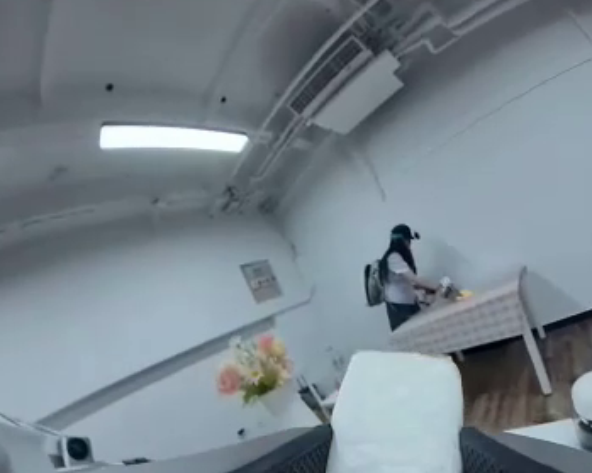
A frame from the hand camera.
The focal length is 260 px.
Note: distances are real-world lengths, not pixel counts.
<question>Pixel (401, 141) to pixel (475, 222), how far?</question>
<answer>approx 1.150 meters</answer>
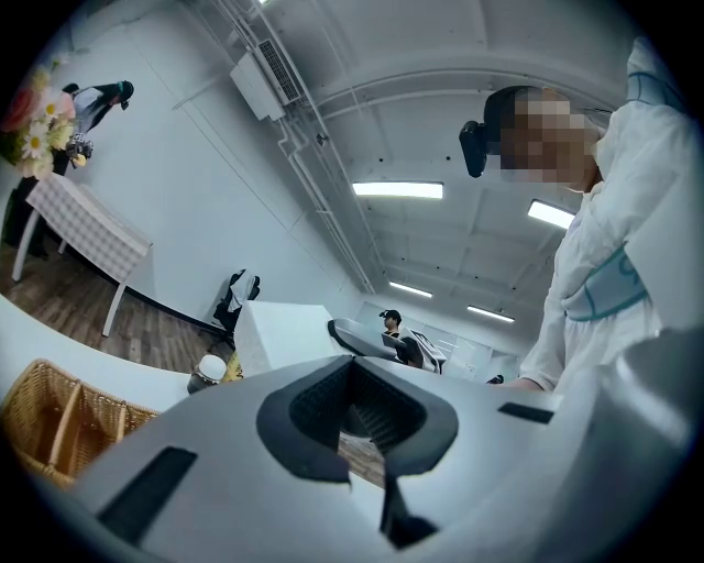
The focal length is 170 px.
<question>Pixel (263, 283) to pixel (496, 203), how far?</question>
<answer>approx 3.963 meters</answer>
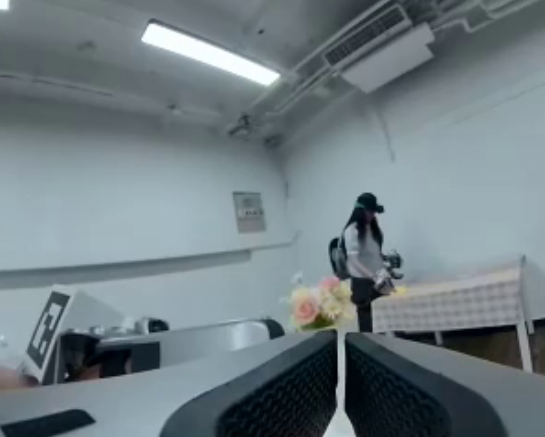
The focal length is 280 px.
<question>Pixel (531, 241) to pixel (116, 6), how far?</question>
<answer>approx 3.744 meters</answer>
